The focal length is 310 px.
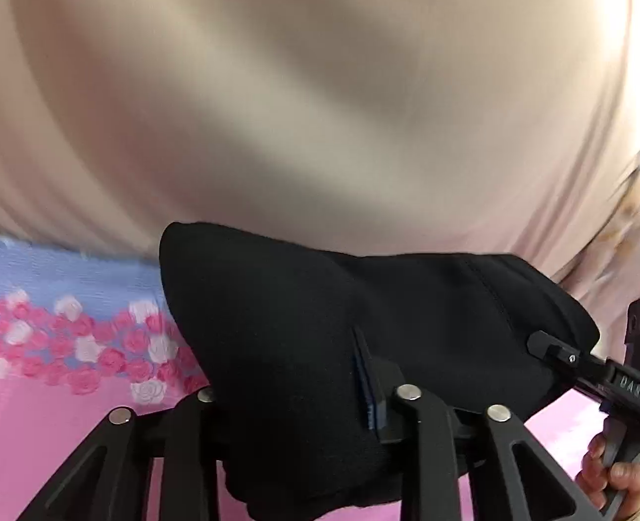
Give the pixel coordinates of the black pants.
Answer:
(359, 307)

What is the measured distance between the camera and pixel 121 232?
352mm

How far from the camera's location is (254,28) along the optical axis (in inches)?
7.57

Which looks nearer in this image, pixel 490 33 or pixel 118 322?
pixel 490 33

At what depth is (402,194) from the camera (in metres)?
0.34

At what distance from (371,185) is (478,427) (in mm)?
280

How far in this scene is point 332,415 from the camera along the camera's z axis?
77mm

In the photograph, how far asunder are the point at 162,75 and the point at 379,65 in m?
0.19

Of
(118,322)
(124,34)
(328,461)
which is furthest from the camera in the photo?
(118,322)

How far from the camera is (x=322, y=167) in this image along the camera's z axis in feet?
0.96

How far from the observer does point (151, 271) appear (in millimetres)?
384

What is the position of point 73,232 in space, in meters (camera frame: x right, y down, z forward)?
(-0.357, -0.040, 0.336)

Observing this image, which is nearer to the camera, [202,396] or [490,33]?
[202,396]

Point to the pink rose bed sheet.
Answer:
(13,406)

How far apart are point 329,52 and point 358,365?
244mm

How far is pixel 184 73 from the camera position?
0.20 metres

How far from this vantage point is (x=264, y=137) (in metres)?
0.26

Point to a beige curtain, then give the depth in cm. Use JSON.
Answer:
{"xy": [310, 84], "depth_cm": 23.5}

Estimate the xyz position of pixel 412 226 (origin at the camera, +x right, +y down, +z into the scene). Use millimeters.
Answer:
(120, -44, 385)

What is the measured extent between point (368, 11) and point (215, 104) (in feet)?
0.51
